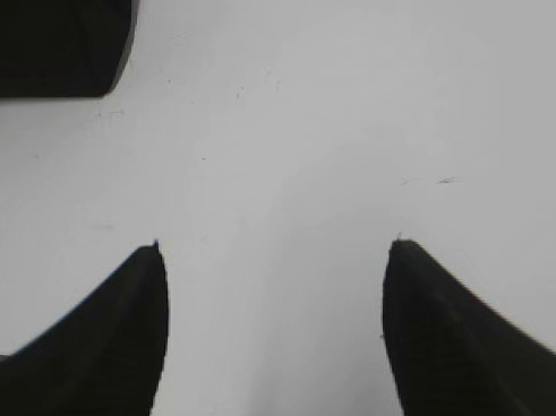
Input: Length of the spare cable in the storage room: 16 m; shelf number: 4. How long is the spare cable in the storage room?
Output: 16 m
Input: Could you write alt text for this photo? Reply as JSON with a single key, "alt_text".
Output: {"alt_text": "Two dark gripper fingers reach over a scuffed, pale surface, with a black object partly visible in the top left corner."}
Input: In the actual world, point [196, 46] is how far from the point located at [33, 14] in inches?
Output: about 4.7 inches
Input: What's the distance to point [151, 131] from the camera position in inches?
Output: about 15.7 inches
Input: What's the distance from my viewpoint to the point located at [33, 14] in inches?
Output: about 14.3 inches
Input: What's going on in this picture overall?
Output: A camera looks past two dark gripper fingers at a mostly bare, pale surface with a few small marks and scuffs. Part of a black object with a rounded corner shows at the top left.
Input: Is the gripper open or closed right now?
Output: The gripper is open, with a clear gap between its two fingers.
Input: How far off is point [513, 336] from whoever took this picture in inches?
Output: about 3.3 inches
